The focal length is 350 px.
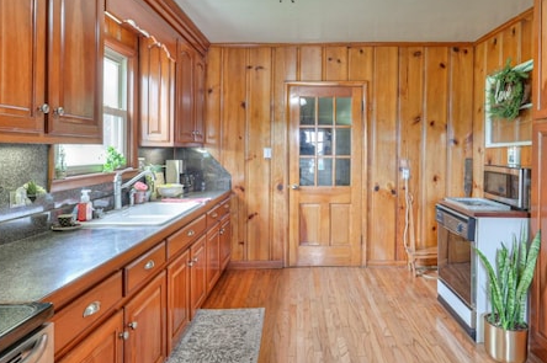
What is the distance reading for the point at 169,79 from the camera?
3031 millimetres

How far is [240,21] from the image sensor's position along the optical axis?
3.11 meters

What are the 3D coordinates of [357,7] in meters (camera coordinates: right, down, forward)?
(0.70, -1.43, 2.72)

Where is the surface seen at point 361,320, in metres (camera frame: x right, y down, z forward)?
(0.69, 1.07, 2.74)

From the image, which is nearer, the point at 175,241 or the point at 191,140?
the point at 175,241

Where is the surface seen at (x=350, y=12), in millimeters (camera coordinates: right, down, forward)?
(662, -1443, 2823)

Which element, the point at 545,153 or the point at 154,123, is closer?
the point at 545,153

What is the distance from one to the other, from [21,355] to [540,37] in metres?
2.87

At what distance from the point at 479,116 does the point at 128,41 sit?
3.42 metres

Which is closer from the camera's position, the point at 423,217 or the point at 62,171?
the point at 62,171

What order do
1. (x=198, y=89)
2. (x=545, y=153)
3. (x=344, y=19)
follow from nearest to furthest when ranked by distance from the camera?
(x=545, y=153) → (x=344, y=19) → (x=198, y=89)

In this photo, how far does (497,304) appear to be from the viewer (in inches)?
83.5

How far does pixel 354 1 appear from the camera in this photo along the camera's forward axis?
2599 millimetres

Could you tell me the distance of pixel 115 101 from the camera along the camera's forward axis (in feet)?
9.61

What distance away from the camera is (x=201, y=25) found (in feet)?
10.7

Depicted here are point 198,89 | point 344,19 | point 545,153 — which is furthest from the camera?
point 198,89

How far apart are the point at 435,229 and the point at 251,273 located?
2075 millimetres

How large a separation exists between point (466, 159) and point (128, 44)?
3.49m

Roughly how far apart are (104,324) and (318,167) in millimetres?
2755

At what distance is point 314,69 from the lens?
3745mm

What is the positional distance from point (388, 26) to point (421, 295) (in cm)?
252

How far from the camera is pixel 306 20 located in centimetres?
303

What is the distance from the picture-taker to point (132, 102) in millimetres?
2996
